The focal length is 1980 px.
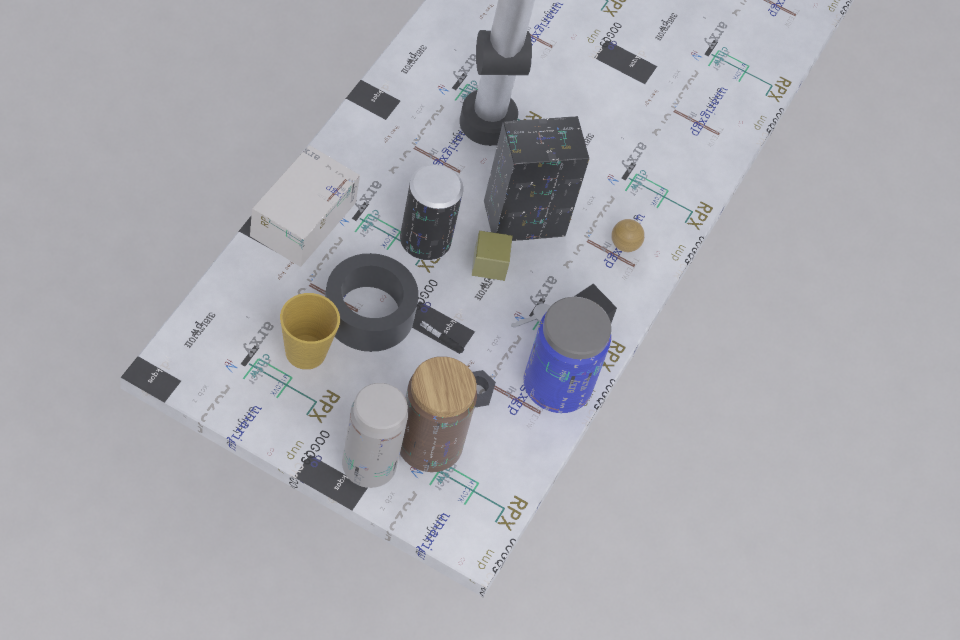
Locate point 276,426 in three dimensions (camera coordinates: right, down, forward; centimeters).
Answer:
(-24.1, 12.6, 234.2)

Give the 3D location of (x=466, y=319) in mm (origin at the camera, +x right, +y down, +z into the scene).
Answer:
(-17, -1, 2460)

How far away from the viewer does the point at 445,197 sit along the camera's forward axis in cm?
240.3

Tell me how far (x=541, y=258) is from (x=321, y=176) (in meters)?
0.299

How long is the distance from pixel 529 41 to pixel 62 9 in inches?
51.60

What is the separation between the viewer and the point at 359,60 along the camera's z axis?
353.3 centimetres

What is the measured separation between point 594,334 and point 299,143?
1.240m

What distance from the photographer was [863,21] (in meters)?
3.757

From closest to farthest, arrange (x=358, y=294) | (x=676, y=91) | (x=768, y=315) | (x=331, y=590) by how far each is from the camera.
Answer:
(x=358, y=294), (x=676, y=91), (x=331, y=590), (x=768, y=315)

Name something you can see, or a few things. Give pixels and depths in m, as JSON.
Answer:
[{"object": "jar", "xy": [374, 435], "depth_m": 2.208}, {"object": "cube", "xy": [492, 255], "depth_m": 2.464}]

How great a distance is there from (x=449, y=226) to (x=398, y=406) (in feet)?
1.049

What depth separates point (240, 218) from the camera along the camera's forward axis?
3316 millimetres

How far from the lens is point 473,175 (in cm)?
258.0

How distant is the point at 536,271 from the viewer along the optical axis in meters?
2.513

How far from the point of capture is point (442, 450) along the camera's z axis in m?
2.288

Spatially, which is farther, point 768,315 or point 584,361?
point 768,315

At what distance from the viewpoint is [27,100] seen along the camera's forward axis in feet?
11.102

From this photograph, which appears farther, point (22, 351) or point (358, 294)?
point (22, 351)
